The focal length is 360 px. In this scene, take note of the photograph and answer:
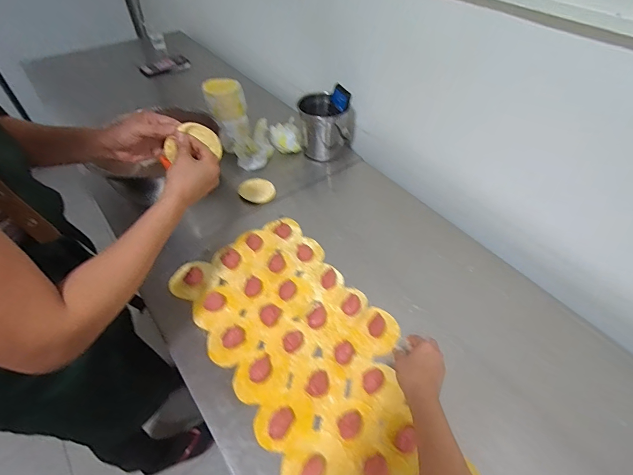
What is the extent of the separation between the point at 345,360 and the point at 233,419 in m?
0.18

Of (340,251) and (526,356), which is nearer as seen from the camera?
(526,356)

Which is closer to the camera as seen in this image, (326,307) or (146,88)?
(326,307)

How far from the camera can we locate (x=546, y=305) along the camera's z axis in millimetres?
710

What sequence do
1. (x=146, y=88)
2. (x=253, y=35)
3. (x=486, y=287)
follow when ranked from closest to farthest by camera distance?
(x=486, y=287) → (x=146, y=88) → (x=253, y=35)

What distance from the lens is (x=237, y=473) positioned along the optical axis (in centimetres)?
48.1

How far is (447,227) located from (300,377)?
0.51m

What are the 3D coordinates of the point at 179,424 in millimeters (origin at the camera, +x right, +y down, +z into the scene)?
(-436, 601, 1175)

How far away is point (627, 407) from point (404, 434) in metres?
0.41

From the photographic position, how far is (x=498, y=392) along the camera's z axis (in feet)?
2.34

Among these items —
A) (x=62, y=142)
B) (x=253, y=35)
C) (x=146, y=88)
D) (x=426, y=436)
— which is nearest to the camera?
(x=426, y=436)

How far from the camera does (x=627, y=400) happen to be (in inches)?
22.51

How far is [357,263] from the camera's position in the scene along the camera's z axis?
902 mm

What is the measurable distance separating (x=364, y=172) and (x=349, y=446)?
624mm

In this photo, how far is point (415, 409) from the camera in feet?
1.38

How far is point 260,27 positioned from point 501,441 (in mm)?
2290

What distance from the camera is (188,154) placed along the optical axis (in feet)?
1.85

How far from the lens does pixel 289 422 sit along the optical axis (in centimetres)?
50.9

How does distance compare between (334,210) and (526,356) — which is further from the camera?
(334,210)

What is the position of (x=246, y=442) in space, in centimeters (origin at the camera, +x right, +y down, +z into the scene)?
(-9.6, 28.8, 51.0)

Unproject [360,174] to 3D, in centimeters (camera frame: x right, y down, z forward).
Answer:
(11.4, -16.0, 90.8)

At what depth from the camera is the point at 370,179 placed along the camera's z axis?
90.7 centimetres

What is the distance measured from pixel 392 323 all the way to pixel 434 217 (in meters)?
0.36
